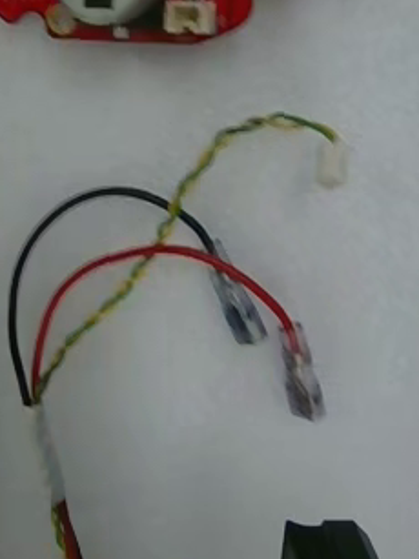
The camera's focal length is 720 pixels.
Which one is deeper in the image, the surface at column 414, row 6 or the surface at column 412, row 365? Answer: The surface at column 412, row 365.
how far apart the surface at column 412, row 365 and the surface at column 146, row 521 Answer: 2.8 inches.
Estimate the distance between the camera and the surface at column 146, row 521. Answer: 6.9 inches.
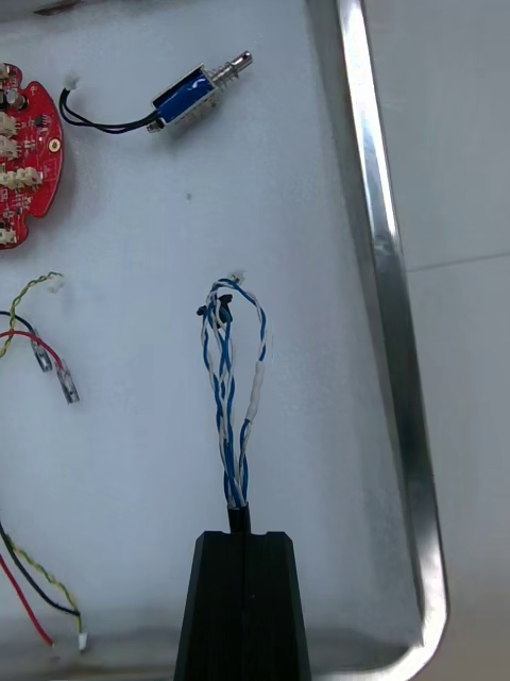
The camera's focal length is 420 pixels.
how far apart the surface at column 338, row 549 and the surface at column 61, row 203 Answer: 8.5 inches.
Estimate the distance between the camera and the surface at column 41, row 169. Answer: 7.8 inches.
